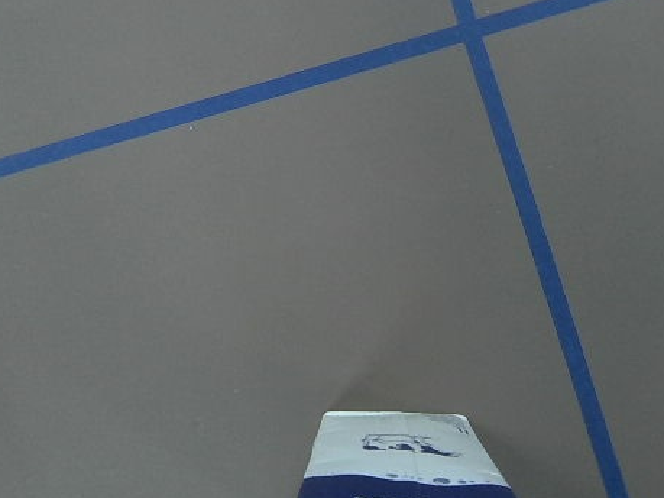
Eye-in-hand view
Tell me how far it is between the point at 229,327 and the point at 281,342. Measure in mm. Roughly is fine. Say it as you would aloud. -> twenty-nine millimetres
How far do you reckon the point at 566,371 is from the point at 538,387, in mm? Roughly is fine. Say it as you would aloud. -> sixteen millimetres
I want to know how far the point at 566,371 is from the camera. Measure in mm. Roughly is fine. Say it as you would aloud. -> three hundred forty-nine millimetres
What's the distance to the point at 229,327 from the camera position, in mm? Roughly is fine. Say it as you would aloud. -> three hundred sixty millimetres
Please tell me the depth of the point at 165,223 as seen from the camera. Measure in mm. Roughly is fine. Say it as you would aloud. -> three hundred sixty-four millimetres
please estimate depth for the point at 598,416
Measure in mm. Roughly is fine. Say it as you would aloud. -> three hundred forty-seven millimetres
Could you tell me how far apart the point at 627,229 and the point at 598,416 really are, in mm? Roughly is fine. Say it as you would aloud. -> ninety-eight millimetres
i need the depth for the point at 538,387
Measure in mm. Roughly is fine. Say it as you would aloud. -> three hundred forty-nine millimetres
